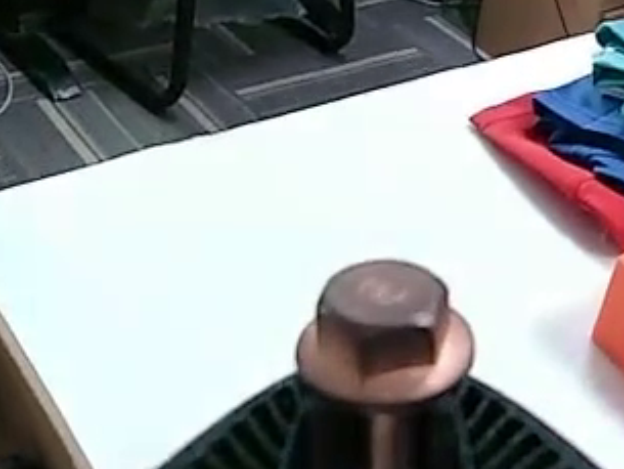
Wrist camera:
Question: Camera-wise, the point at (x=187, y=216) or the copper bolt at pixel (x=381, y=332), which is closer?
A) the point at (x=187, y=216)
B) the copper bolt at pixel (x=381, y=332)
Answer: B

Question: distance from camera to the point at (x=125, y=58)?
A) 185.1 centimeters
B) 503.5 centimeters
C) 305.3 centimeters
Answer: A

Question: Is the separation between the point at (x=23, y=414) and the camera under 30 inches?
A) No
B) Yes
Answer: B

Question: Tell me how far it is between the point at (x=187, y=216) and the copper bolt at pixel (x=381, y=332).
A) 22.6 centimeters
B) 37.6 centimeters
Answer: B

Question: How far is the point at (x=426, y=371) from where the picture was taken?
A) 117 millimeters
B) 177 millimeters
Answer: A

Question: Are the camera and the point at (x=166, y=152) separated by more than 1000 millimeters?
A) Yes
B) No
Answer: B

